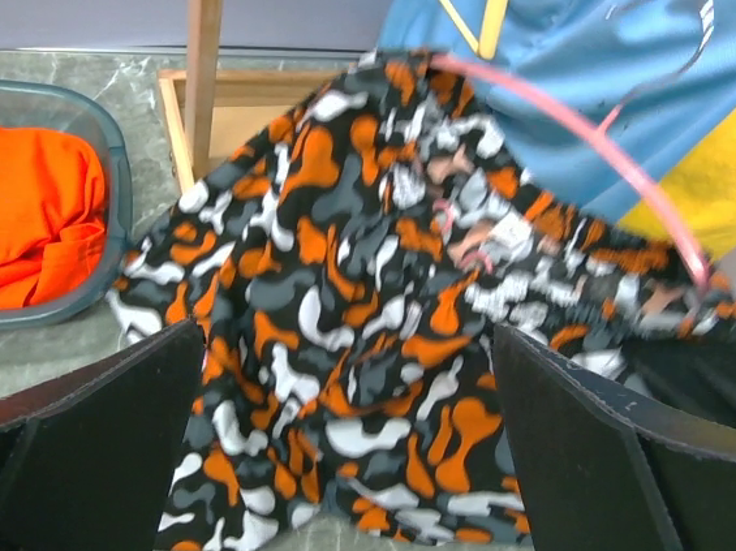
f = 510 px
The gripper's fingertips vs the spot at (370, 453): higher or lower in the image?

higher

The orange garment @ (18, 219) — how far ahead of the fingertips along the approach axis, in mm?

223

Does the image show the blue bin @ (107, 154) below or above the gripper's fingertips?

above

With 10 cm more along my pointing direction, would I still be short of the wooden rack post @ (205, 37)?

yep

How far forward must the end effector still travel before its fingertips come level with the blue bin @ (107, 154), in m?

0.317

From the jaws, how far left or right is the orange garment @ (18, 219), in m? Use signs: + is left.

0.294

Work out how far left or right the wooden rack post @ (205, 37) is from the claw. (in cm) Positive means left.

12.8

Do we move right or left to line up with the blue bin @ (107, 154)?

left

